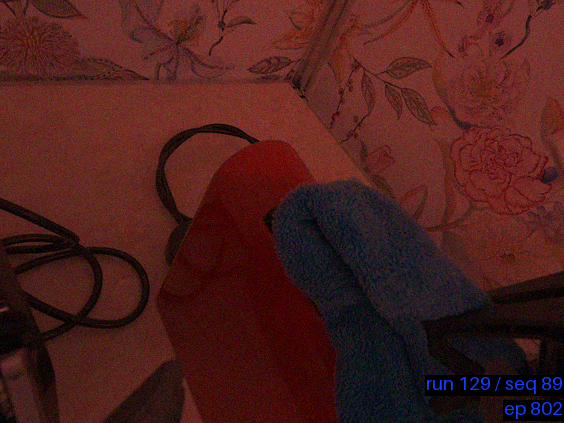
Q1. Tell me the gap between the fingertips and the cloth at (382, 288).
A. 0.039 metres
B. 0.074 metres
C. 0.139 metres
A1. B

